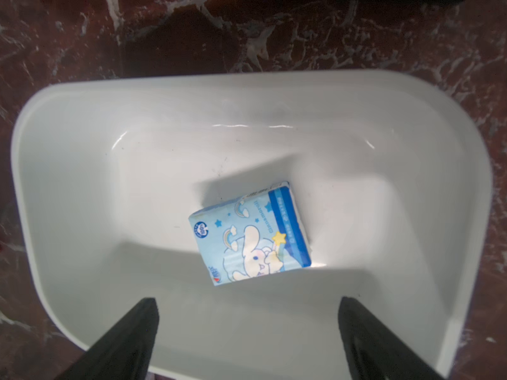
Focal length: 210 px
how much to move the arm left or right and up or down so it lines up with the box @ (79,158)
14cm to the left, 3cm up.

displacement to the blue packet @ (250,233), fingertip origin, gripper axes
0cm to the right, 0cm up, 5cm forward.

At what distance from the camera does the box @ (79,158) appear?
17cm.

